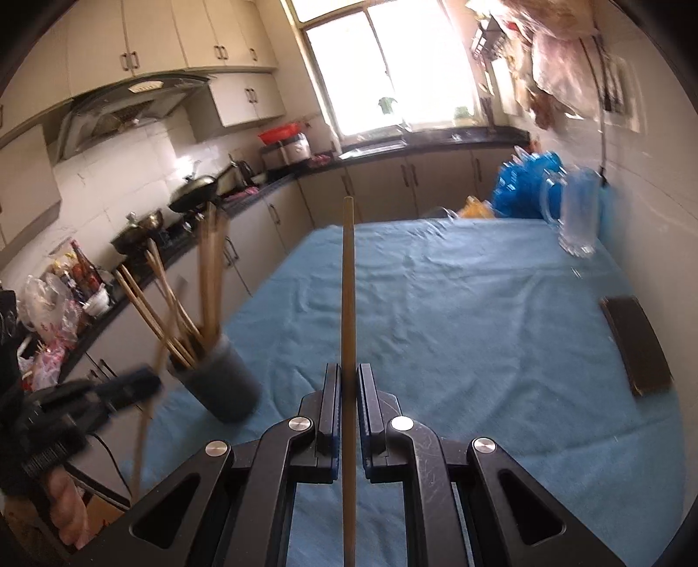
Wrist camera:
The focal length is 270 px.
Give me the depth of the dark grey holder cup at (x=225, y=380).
approximately 25.9cm
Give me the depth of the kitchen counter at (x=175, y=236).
approximately 113.6cm
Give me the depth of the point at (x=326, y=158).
approximately 170.4cm
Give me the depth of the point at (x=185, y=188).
approximately 112.9cm
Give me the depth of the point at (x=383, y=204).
approximately 154.2cm
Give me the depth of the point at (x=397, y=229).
approximately 58.5cm
